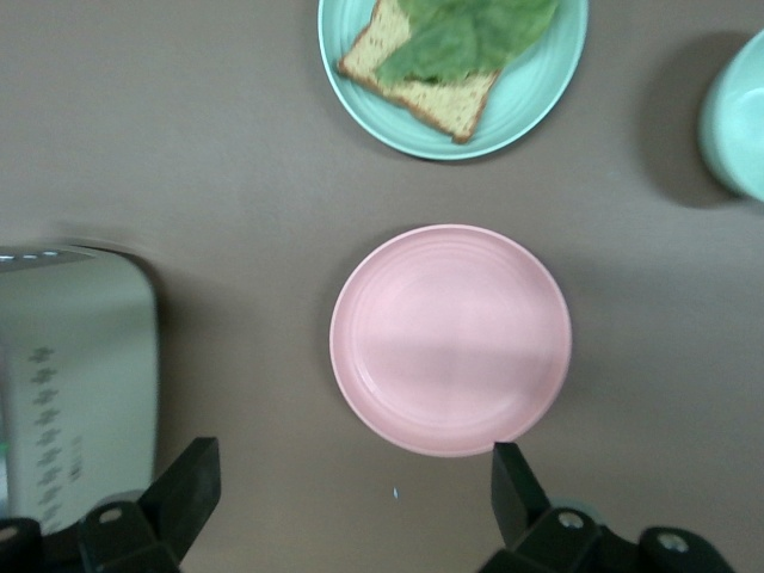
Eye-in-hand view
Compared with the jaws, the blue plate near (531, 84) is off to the right.
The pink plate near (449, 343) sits 25.1 cm from the gripper's fingertips.
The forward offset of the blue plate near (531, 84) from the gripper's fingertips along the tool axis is 21.5 cm.
